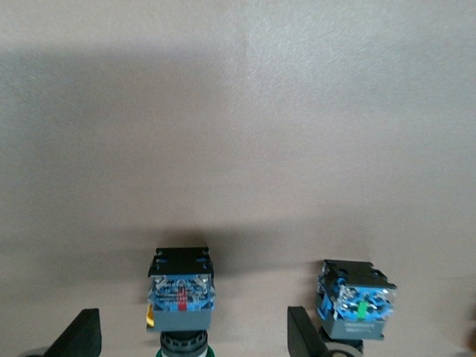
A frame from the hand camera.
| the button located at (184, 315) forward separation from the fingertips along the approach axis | 0.012m |
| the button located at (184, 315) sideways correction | 0.006m left |
